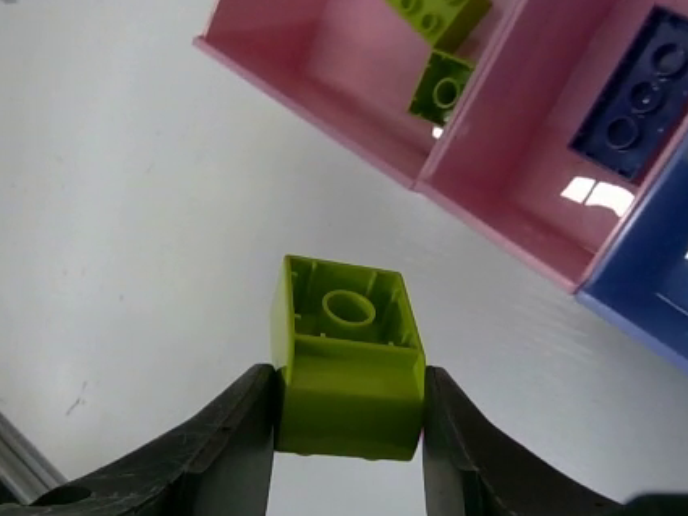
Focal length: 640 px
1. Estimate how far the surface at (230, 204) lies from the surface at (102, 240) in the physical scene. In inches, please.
5.5 inches
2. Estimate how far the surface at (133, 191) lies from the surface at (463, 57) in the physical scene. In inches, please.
10.5 inches
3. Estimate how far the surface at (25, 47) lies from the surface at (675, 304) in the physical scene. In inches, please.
21.3 inches
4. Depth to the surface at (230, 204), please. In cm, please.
40.9 centimeters
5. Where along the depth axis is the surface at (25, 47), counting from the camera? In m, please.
0.555 meters
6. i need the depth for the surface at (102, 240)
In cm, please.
49.0 centimeters
